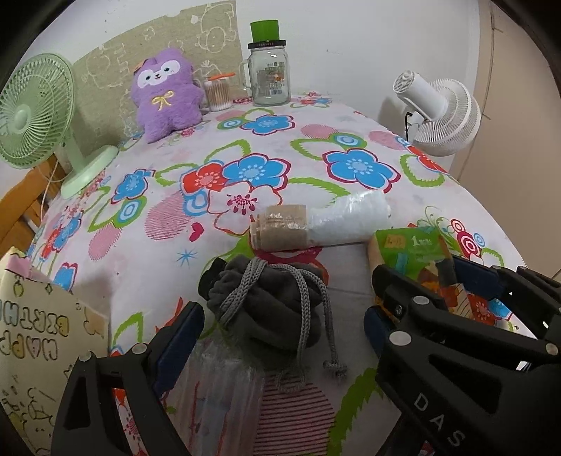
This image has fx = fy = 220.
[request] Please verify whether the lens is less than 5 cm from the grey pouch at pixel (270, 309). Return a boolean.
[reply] false
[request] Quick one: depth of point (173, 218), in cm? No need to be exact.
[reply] Its depth is about 18 cm.
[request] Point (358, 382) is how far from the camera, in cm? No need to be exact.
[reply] It's about 9 cm away.
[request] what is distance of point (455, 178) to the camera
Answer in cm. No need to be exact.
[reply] 87 cm, roughly.
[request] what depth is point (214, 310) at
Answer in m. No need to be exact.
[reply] The depth is 0.10 m.
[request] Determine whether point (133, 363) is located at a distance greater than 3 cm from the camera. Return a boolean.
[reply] true
